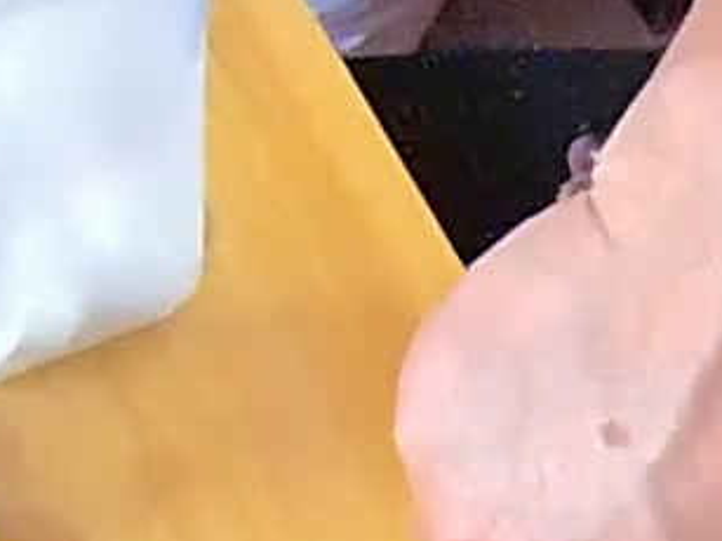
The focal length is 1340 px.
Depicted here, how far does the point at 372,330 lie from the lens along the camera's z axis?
306mm

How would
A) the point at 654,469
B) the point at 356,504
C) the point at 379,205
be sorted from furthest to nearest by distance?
the point at 379,205, the point at 356,504, the point at 654,469

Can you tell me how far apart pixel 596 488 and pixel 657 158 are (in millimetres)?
47

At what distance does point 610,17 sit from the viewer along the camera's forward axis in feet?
3.294

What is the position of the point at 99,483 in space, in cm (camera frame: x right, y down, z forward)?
(-5.7, 4.6, 29.0)

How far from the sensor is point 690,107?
19.1 centimetres

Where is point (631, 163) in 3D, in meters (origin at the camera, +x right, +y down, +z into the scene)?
(0.039, -0.015, 0.194)

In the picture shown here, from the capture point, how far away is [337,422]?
0.962ft

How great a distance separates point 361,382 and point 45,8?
112 mm

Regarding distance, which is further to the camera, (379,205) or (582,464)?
(379,205)

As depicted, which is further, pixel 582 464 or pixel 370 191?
pixel 370 191

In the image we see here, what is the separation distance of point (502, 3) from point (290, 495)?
748mm

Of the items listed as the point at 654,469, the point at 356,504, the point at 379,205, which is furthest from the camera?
the point at 379,205

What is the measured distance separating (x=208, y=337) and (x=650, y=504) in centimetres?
14.8

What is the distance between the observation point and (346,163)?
1.055 ft

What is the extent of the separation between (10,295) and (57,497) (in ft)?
0.153

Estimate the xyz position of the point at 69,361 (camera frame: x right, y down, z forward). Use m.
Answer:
(-0.067, 0.021, 0.304)

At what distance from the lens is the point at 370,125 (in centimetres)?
32.3

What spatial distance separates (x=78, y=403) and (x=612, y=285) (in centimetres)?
15.3

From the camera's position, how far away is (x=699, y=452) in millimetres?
175

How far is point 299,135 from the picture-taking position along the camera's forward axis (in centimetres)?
32.2

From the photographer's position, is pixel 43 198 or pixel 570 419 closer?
pixel 570 419

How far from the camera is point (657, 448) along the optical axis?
7.00 inches
